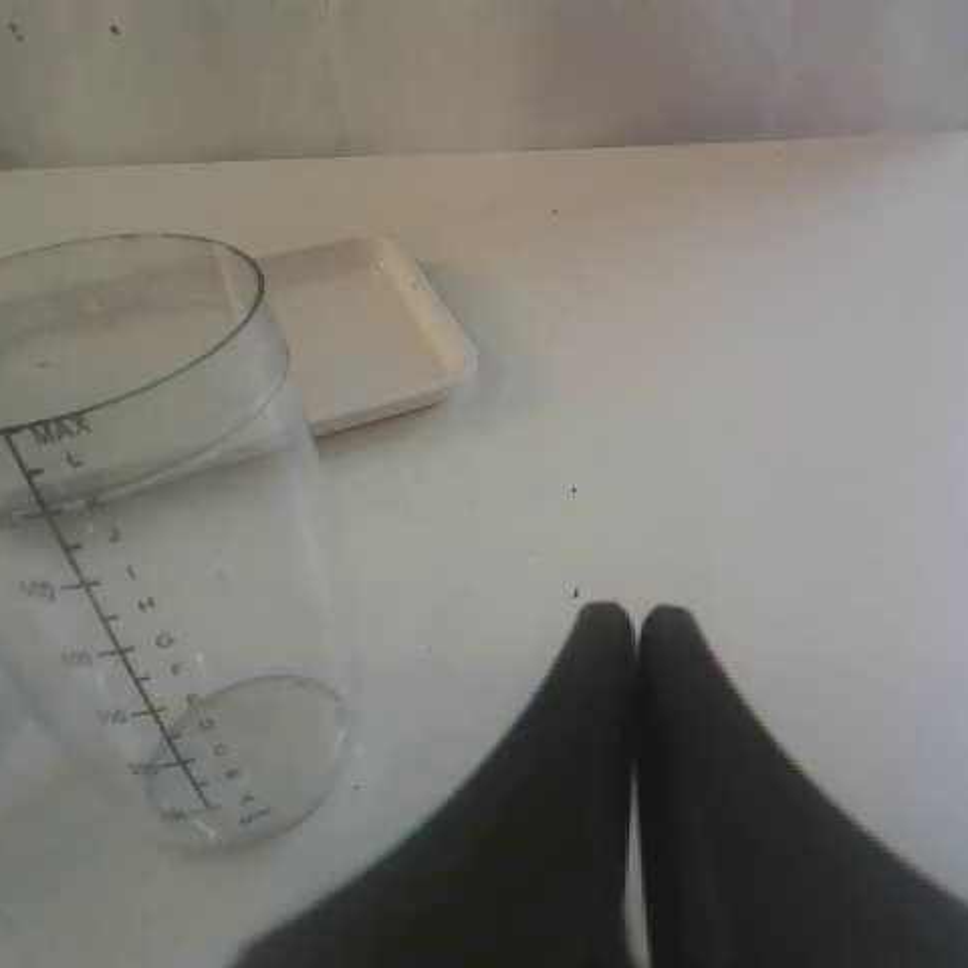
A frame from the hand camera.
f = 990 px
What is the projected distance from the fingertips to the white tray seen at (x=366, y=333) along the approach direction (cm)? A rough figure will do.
41
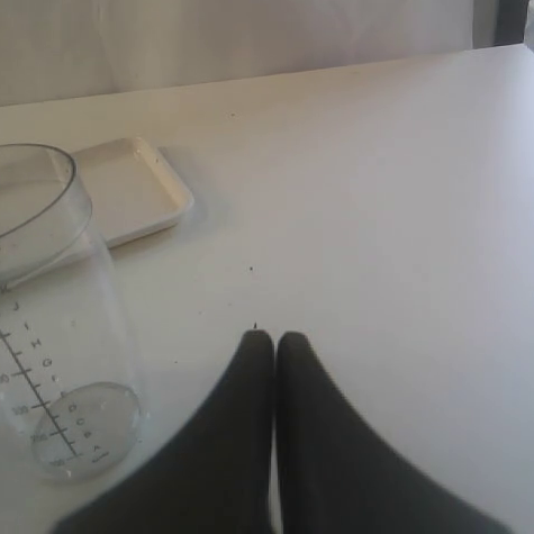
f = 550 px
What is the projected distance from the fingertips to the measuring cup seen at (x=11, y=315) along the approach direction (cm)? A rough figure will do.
9
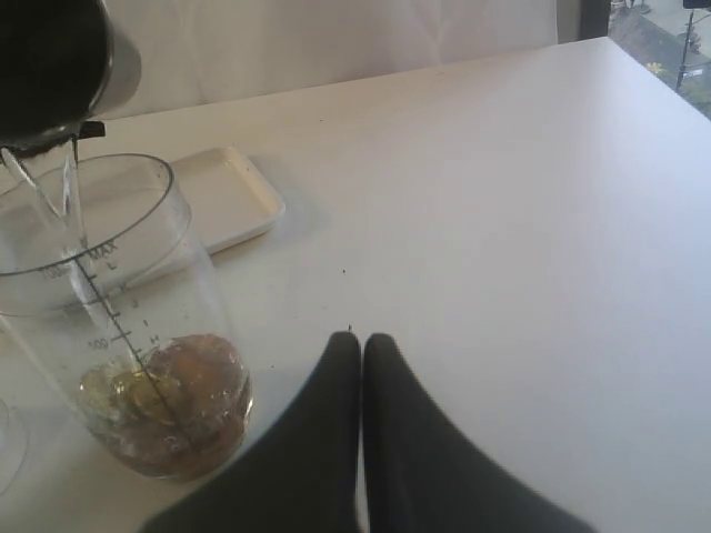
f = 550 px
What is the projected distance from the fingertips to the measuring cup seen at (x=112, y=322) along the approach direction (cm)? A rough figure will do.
9
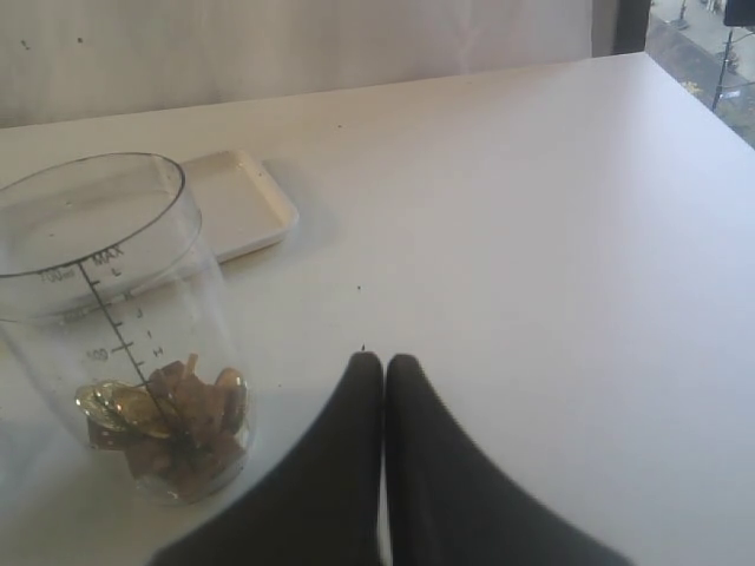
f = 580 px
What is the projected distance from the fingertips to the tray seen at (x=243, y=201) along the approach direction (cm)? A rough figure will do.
41
